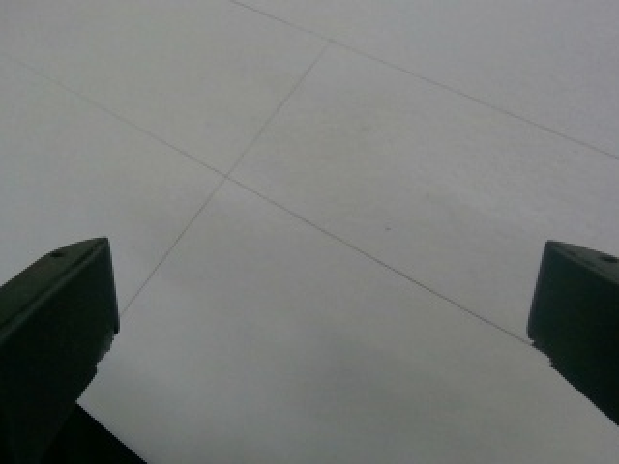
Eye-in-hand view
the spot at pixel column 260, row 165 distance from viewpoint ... 19.1 centimeters
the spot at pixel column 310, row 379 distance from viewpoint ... 15.7 centimeters
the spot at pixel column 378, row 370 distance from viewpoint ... 15.8 centimeters
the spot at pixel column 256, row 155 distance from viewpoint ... 19.3 centimeters
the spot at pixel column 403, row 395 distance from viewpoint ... 15.5 centimeters
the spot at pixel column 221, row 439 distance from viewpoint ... 15.0 centimeters
